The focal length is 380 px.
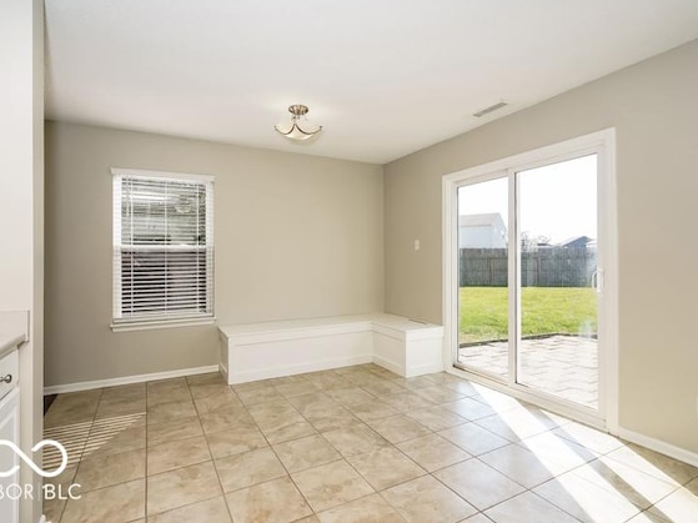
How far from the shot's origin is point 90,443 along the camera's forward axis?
2499mm

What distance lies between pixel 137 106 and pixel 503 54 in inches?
113

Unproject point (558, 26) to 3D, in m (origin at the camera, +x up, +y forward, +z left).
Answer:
(1.33, 2.15, -1.18)

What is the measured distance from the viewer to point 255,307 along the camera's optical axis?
4.32 metres

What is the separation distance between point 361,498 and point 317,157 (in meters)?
3.77

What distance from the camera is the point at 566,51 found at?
240cm

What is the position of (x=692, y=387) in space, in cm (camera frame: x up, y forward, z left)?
(-76, 232, -206)

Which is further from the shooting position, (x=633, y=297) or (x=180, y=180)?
(x=180, y=180)

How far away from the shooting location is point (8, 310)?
151 centimetres

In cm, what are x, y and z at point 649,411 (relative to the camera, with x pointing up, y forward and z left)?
(-98, 251, -196)

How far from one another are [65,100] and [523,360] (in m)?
4.48

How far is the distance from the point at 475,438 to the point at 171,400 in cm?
253

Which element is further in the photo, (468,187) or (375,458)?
(468,187)

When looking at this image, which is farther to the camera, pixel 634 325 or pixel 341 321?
pixel 341 321

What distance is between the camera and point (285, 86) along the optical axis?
284 cm

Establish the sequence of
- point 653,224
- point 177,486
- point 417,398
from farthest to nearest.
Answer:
1. point 417,398
2. point 653,224
3. point 177,486

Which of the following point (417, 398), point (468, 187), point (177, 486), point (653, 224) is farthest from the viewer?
point (468, 187)

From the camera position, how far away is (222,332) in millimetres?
3908

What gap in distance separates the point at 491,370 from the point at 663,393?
1.47m

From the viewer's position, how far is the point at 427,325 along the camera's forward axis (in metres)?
4.31

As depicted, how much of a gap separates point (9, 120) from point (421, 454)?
2.74 m

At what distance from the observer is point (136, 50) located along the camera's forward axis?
2319mm

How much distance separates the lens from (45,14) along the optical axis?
6.41ft
